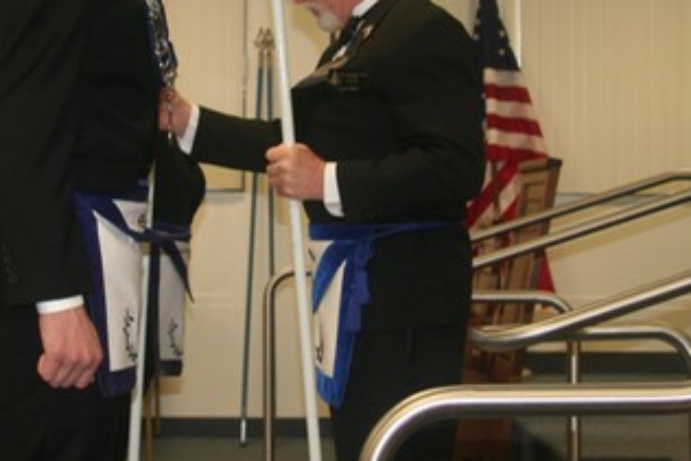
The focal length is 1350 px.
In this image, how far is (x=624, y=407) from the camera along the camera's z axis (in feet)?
4.73

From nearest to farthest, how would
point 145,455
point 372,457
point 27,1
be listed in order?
point 372,457, point 27,1, point 145,455

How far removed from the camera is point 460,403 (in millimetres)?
1379

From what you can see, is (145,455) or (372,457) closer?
(372,457)

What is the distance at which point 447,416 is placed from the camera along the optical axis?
1.39 meters

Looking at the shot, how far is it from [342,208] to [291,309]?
4351 millimetres

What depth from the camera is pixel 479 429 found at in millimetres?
4466

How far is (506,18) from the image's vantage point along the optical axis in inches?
271

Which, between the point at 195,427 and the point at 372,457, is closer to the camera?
the point at 372,457

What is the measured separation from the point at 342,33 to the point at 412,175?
420 millimetres

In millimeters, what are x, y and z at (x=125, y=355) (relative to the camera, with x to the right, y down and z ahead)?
(-302, 171, 1856)

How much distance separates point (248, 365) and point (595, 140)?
209 centimetres

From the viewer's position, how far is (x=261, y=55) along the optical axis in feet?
21.9

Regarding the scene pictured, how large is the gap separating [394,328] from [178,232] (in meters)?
0.47

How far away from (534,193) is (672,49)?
182 centimetres

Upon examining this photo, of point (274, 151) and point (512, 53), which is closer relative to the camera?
point (274, 151)

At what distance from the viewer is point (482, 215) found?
6318mm

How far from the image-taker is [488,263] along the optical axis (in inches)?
136

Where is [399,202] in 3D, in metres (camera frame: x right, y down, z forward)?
(0.09, -0.05, 2.30)

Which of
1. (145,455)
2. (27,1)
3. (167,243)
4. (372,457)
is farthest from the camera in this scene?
(145,455)

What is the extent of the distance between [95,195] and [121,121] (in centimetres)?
11

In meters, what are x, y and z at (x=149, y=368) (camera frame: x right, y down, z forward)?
(-0.31, 0.22, 2.17)

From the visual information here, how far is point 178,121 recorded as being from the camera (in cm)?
254
